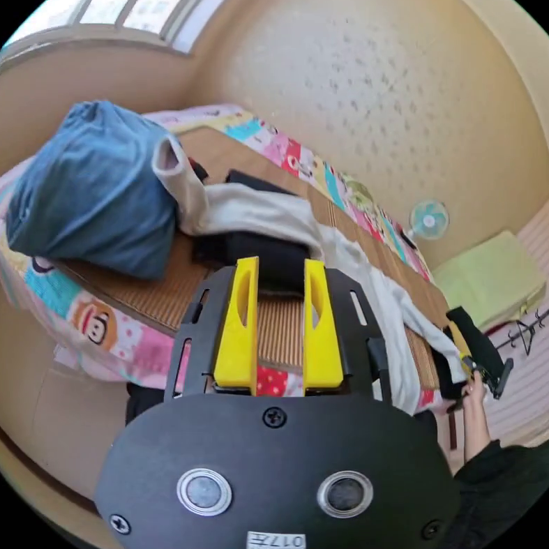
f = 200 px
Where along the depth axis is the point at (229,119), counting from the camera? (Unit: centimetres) It's roughly 101.4cm from the lens.
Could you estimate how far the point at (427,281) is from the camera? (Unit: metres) The point at (427,281) sits about 1.257m away.
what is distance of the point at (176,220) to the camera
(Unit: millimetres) It's roughly 348mm from the lens.
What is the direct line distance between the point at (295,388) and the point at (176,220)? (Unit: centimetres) Roughly 39.0cm.
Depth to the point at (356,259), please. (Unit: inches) I'd say 28.6in.
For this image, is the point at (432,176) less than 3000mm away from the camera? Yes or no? Yes.
